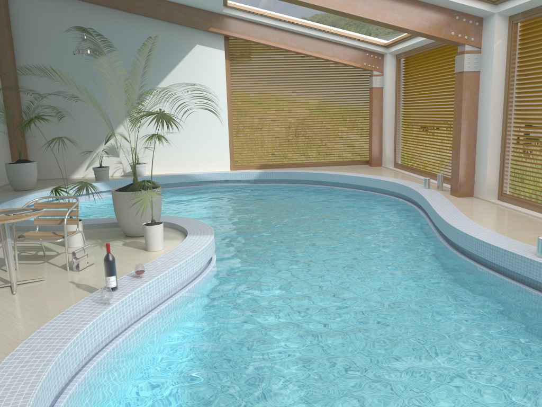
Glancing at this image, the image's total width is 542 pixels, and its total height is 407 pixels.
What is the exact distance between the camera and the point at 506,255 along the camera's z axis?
507 centimetres

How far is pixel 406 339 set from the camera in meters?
3.87

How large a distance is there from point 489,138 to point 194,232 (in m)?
5.20

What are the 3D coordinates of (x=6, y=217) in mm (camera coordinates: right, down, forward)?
(-2493, 127, 4427)

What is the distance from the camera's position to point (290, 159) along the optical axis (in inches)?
832

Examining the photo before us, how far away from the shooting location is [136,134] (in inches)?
505

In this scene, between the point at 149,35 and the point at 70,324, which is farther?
the point at 149,35

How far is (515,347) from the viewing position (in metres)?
3.68

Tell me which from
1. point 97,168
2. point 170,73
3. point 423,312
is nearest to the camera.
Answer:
point 423,312

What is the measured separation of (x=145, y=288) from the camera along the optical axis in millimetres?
4362

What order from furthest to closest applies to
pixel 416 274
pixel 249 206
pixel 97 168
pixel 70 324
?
pixel 97 168 > pixel 249 206 > pixel 416 274 > pixel 70 324

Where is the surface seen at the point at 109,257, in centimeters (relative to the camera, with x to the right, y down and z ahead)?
(-143, 48, 416)

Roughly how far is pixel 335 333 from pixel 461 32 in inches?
243

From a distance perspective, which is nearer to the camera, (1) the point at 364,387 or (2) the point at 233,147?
(1) the point at 364,387

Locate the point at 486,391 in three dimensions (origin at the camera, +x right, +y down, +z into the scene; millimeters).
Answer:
(1432, 1252, 3124)

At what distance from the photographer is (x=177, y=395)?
3.20 metres

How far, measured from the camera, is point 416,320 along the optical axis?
4.20 meters

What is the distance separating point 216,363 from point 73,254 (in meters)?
2.33

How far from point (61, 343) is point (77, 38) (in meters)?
11.0

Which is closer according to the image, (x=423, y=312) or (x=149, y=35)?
(x=423, y=312)

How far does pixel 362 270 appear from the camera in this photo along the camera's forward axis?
557 centimetres

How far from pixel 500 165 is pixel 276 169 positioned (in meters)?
6.56

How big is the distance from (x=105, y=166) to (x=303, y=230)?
24.8ft
